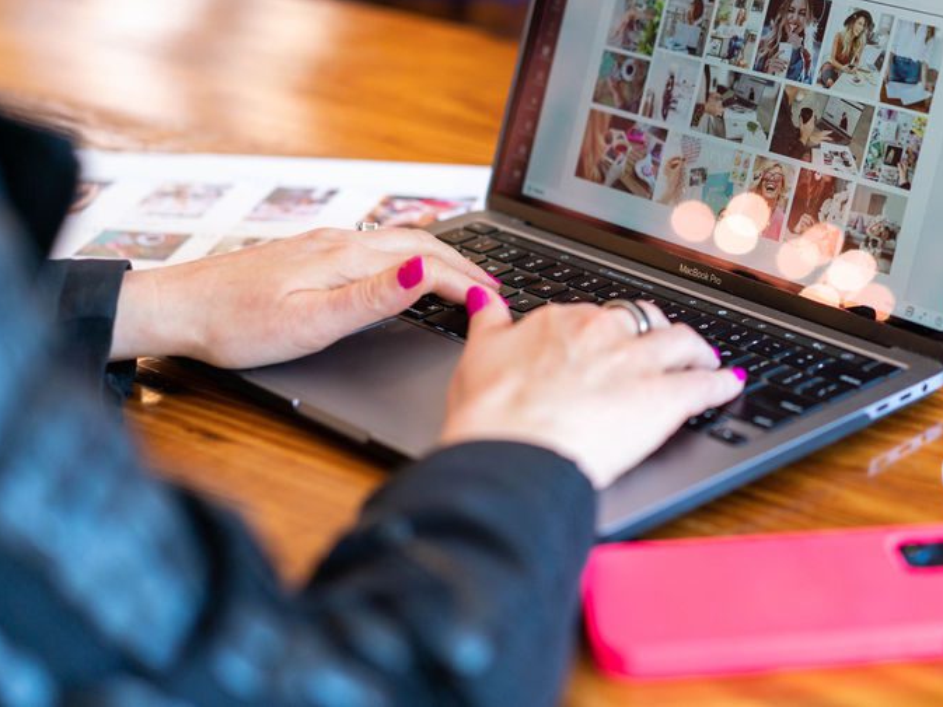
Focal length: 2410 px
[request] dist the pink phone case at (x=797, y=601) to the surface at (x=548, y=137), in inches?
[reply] 14.1 in or so.
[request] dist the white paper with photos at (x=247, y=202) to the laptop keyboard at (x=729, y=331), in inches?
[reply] 11.7 in or so.
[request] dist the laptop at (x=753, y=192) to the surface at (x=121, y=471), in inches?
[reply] 15.3 in or so.
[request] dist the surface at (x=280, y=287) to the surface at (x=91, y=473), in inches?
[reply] 11.1 in or so.
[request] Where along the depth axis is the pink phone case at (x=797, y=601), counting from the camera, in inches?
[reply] It's roughly 31.7 in from the lens.
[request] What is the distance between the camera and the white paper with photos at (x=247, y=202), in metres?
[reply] Somewhere near 1.167 m.
